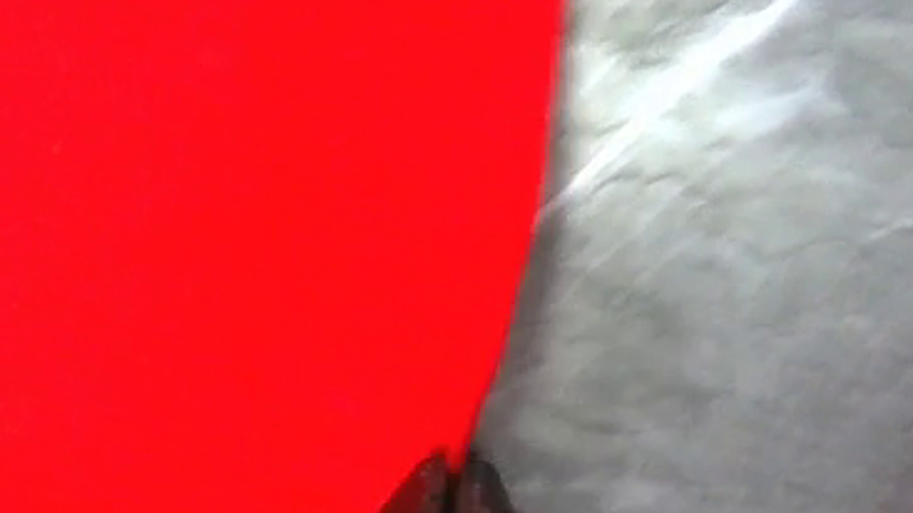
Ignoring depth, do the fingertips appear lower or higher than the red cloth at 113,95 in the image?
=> Lower.
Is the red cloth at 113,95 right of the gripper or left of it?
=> Left.
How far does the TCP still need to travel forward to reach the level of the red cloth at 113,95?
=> 2.5 centimeters.
